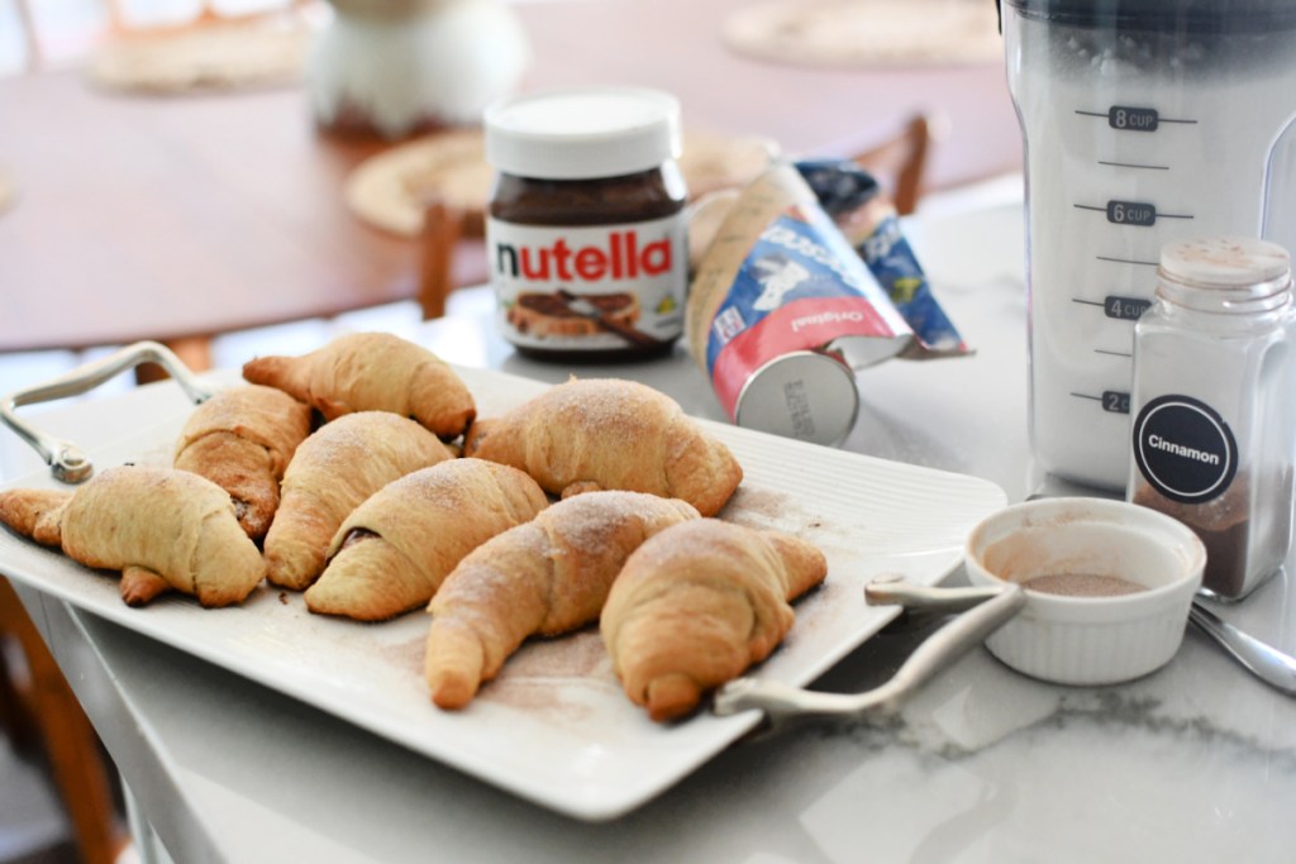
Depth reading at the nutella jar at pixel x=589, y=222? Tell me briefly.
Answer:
Close to 96.7 cm.
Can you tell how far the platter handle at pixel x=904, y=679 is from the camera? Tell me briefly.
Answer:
Close to 68.2 cm.
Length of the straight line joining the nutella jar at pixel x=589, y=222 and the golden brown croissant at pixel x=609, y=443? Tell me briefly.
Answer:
approx 18.4 cm
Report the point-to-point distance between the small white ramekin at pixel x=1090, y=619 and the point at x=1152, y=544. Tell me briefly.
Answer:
4.9 cm
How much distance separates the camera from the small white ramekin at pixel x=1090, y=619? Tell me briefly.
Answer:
Roughly 72.6 cm.
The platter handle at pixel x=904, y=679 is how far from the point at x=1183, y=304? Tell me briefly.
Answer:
Straight line: 17.9 cm.
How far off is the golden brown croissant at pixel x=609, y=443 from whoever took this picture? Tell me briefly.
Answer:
Looks like 81.2 cm.
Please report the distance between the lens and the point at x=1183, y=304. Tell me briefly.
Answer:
I'd say 75.6 cm.
